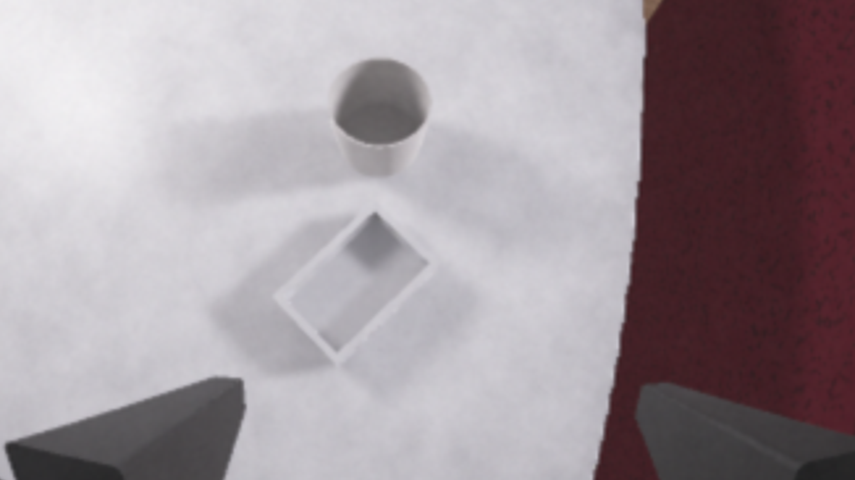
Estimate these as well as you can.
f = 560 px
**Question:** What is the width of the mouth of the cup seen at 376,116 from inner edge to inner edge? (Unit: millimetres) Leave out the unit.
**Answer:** 67

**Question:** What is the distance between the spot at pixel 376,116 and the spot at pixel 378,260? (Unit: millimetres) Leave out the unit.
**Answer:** 113

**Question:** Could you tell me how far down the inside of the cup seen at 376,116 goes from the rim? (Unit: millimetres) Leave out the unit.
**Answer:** 58

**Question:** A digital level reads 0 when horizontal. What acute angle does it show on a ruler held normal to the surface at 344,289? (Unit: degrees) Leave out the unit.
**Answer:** 90

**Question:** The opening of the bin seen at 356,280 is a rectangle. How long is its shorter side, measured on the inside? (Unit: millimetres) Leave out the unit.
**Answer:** 52

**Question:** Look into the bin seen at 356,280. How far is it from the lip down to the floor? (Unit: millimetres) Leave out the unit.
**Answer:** 17

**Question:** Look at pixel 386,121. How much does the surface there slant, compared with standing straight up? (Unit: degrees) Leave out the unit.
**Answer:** 89

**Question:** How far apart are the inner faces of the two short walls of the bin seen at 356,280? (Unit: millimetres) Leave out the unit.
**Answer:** 86

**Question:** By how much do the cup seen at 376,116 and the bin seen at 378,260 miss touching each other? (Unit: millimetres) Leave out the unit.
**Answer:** 24

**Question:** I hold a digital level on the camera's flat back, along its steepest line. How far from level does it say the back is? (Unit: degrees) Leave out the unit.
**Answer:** 16

